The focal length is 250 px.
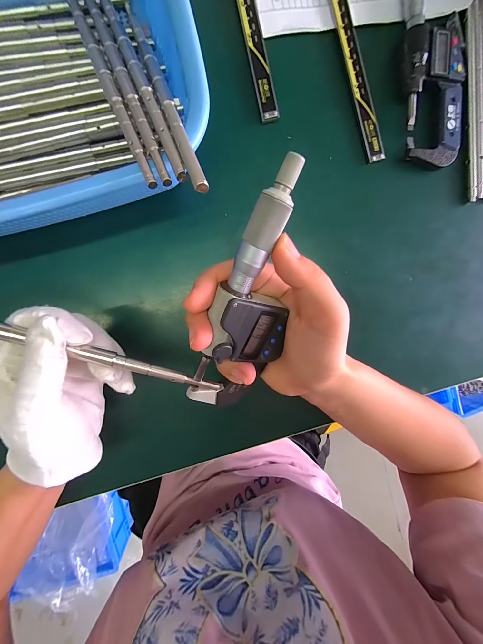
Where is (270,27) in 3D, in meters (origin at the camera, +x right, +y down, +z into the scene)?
(0.025, -0.258, 0.222)

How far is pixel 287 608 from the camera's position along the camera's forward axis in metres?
0.166

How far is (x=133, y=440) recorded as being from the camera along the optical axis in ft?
0.841

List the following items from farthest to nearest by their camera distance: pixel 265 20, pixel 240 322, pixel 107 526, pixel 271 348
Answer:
1. pixel 107 526
2. pixel 265 20
3. pixel 271 348
4. pixel 240 322

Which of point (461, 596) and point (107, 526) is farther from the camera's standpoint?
point (107, 526)

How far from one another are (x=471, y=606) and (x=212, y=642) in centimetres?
15.5

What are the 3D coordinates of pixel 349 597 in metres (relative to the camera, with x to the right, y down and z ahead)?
(0.071, 0.179, 0.165)

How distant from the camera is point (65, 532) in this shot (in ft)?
2.118

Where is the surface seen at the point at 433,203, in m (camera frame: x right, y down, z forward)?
(0.190, -0.117, 0.252)

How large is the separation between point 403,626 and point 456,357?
22.5cm

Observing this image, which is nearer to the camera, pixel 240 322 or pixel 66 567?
pixel 240 322

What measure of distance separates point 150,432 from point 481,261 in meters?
0.384

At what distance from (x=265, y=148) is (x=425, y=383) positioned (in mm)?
283

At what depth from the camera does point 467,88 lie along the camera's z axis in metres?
0.235

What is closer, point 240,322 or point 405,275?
point 240,322

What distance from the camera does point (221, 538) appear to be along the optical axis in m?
0.222

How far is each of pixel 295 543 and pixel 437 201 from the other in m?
0.335

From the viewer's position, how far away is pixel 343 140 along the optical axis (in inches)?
9.42

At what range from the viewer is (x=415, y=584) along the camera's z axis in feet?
0.548

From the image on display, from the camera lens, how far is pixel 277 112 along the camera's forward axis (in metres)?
0.226

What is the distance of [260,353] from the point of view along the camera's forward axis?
0.165m

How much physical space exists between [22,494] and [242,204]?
281mm

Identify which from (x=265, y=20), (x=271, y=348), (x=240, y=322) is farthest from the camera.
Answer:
(x=265, y=20)
